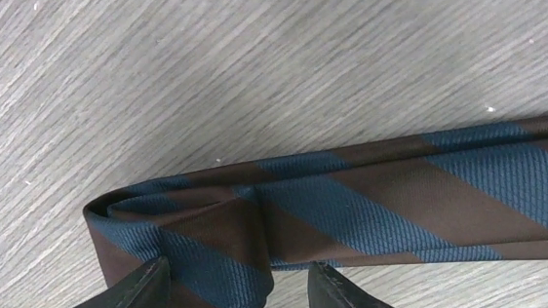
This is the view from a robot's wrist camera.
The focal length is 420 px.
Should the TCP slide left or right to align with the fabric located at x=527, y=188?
Right
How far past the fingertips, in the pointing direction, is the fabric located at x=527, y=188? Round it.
About 1cm
